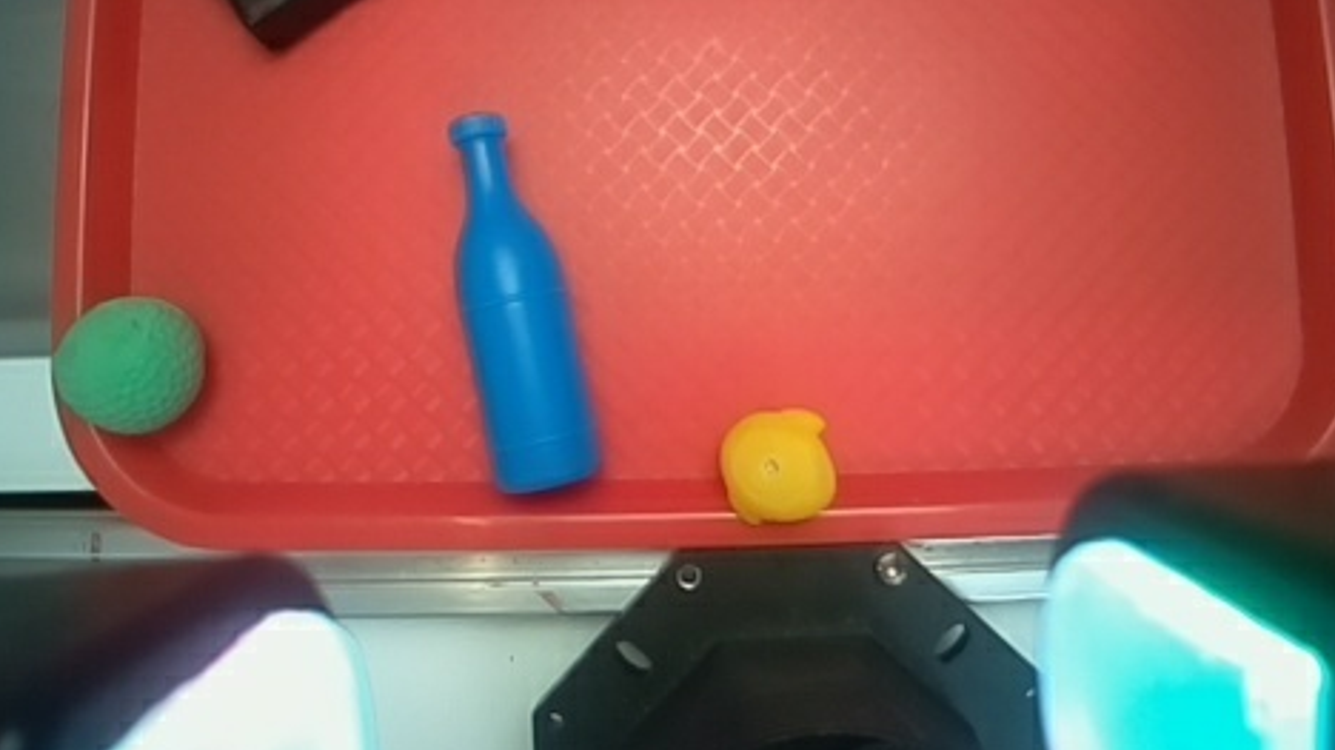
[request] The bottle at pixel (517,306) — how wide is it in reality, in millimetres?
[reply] Probably around 32 mm.
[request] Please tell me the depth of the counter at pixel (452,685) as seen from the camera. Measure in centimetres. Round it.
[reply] About 29 cm.
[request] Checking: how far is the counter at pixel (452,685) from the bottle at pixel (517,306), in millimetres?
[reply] Roughly 123 mm in a straight line.
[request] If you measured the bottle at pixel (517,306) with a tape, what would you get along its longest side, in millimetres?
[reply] It measures roughly 115 mm.
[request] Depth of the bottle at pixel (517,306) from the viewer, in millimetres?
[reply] 274 mm.
